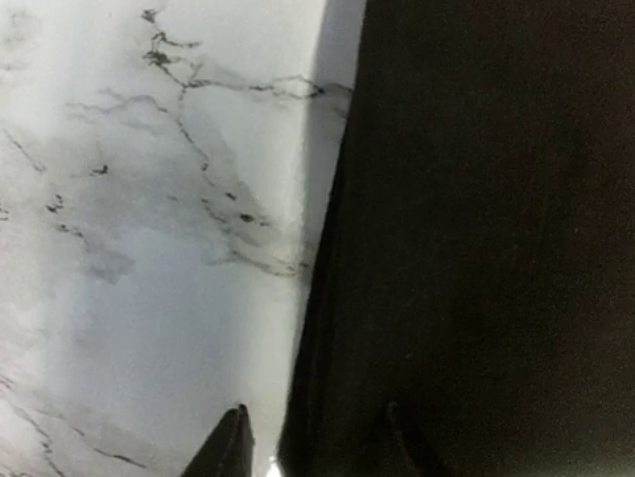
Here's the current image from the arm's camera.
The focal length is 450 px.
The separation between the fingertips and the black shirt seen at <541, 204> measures 72 mm.
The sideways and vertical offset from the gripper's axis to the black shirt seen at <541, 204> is 51 mm to the right and 48 mm up.
